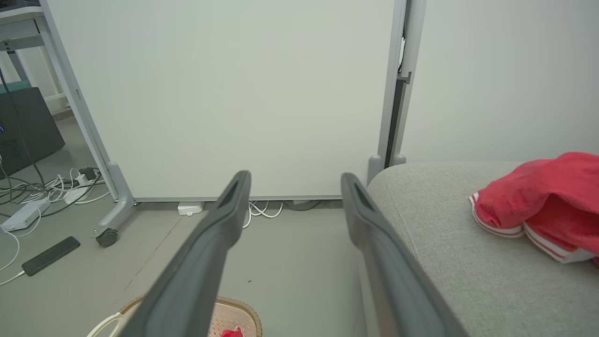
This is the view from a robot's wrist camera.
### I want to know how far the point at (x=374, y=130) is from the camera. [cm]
71.6

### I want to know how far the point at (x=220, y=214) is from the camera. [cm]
8.0

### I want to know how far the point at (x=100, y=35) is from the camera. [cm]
61.9

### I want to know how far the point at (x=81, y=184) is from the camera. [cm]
111.1

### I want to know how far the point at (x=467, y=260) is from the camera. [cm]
25.6

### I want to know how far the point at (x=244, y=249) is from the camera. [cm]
73.6

